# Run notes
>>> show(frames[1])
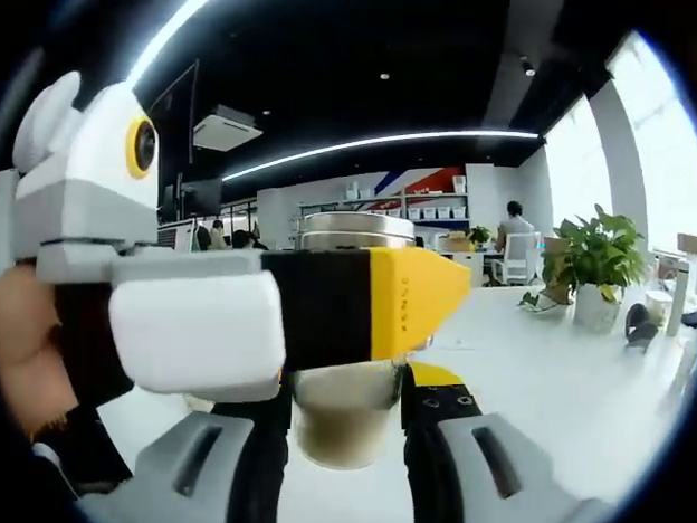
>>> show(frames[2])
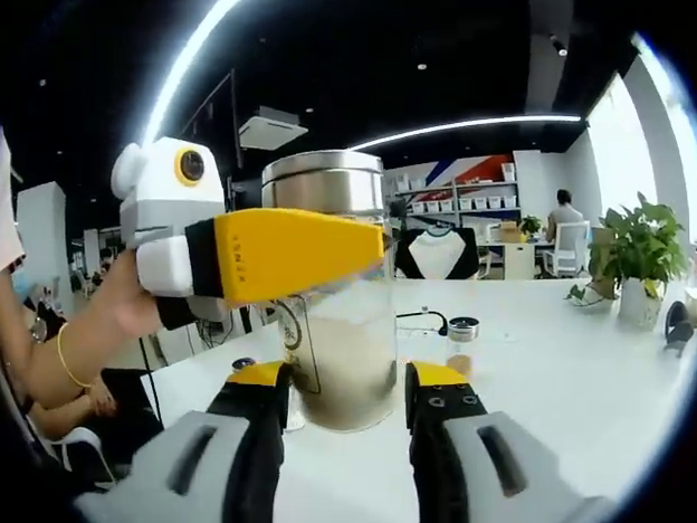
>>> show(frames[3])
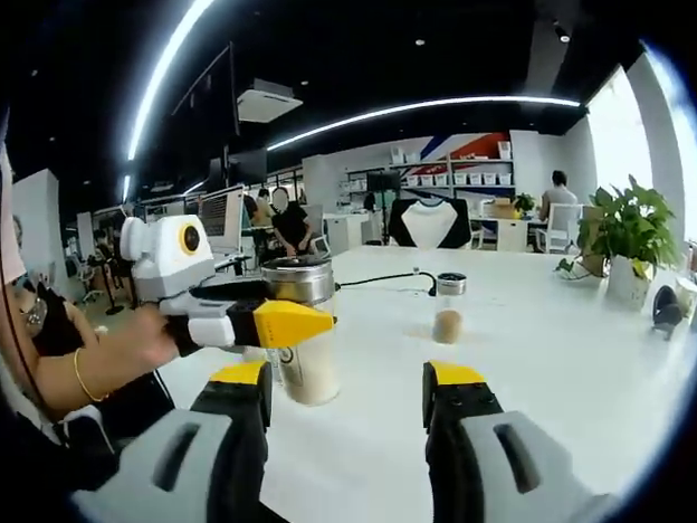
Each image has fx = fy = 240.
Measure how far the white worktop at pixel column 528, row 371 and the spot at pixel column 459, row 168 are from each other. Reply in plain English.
5.06 m or so.

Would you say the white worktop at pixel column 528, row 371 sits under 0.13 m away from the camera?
no

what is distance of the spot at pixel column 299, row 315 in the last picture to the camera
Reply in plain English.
0.14 m from the camera.

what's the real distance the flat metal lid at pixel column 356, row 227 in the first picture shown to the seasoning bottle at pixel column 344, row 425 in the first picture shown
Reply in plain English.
About 0.08 m, straight-line.

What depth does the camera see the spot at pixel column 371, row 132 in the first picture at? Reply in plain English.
It's roughly 3.68 m from the lens.

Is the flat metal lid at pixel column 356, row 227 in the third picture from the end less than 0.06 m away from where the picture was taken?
no

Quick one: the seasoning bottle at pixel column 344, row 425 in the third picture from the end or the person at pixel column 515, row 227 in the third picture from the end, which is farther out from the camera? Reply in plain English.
I think the person.

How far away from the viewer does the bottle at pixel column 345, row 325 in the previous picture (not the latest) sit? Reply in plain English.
Its depth is about 0.08 m.

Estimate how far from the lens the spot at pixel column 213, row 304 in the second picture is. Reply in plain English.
The spot at pixel column 213, row 304 in the second picture sits about 0.08 m away.

